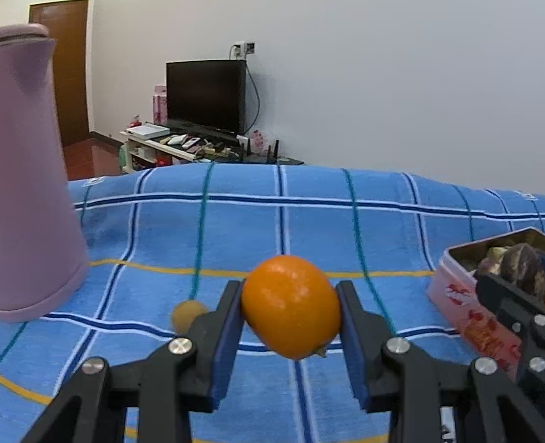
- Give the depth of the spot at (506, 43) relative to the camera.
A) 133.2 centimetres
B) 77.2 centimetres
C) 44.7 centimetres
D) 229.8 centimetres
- B
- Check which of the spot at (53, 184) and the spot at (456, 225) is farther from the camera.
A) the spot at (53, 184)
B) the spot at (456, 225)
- B
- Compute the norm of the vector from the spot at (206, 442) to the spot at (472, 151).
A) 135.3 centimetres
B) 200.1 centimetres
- A
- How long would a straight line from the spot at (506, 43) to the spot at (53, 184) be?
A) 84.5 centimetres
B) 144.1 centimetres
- B
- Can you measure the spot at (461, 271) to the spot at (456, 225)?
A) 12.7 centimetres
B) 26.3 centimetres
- A
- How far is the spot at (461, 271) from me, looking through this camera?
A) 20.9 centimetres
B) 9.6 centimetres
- A
